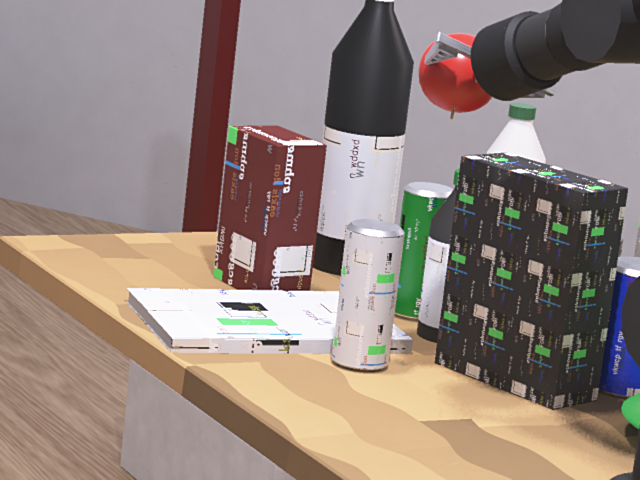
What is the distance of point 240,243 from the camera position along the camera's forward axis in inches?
86.45

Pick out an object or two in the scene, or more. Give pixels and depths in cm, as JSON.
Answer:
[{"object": "can", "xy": [367, 295], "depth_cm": 195.1}, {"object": "box", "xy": [269, 209], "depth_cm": 214.8}]

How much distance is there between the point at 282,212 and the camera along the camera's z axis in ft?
7.071

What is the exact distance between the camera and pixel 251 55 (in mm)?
5384

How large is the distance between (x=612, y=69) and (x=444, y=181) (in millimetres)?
507

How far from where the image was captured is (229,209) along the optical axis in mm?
2211

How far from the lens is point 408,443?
1.789 metres

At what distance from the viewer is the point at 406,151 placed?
5254 millimetres

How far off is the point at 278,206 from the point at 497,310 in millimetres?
294

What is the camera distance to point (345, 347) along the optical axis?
6.455 ft

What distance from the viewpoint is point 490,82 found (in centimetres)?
178.7

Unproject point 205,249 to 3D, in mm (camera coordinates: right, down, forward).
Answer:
(-125, 10, 2355)

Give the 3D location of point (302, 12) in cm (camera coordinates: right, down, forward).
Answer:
(-4.3, -56.2, 530.6)

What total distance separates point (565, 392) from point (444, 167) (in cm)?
330.5

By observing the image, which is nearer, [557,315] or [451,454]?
[451,454]

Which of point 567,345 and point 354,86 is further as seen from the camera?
point 354,86

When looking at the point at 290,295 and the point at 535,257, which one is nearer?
the point at 535,257

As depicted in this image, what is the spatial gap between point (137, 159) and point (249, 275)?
3418 millimetres
